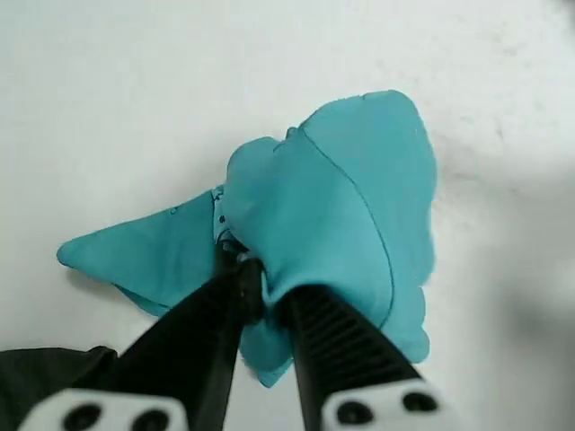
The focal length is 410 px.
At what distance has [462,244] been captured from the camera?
0.287m

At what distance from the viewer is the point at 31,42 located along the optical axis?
0.332 m

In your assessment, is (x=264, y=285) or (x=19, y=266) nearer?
(x=264, y=285)

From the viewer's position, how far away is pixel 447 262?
28.8cm

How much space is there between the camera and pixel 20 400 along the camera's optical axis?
293 mm

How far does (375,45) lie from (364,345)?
0.256m

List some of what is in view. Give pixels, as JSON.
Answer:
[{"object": "teal shirt", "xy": [333, 206]}]

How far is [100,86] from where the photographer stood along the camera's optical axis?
1.062ft

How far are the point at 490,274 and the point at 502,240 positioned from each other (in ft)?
0.082

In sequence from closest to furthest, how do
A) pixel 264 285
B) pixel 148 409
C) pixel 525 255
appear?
pixel 148 409 < pixel 264 285 < pixel 525 255

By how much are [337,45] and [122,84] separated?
16.8 centimetres

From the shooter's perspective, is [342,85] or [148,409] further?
[342,85]

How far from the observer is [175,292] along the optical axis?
26.5 centimetres

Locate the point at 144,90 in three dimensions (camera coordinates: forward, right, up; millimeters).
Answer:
(319, -104, 93)

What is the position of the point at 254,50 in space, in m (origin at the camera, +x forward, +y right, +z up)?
(0.308, -0.017, 0.120)

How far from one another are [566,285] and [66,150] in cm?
38.0

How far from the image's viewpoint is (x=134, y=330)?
313 millimetres

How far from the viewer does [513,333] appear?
0.282 meters
